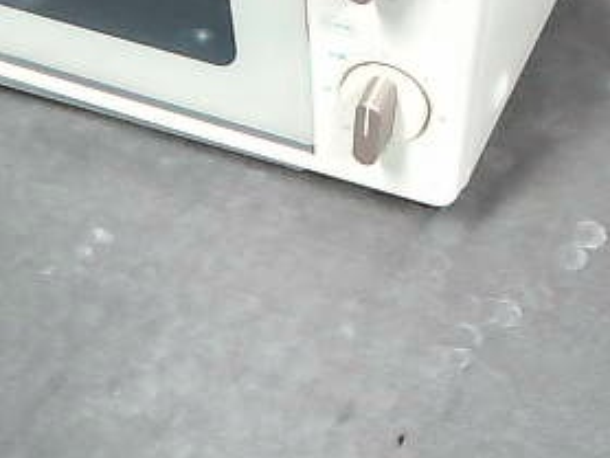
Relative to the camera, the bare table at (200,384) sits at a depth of 0.40 m.
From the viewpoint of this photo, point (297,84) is 0.41 m away.
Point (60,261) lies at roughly 0.45 m from the camera.
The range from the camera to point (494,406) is 0.39 m.
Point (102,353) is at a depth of 0.42 m.
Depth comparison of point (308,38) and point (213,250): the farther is point (213,250).
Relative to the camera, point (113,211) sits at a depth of 0.47 m.
